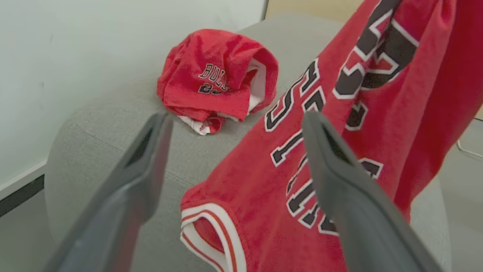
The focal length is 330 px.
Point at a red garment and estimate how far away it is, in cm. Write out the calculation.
Pixel: (220, 69)
Opposite edges: (188, 36), (245, 118)
Size in pixels = sqrt((245 - 188)^2 + (118 - 36)^2) = 100 px
Physical size ≈ 14.0 cm
Depth = focal length * physical size / size in pixels = 330 * 14.0 / 100 = 46.2 cm
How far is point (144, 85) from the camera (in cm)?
51.8
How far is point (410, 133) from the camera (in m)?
0.197
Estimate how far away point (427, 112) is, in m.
0.211
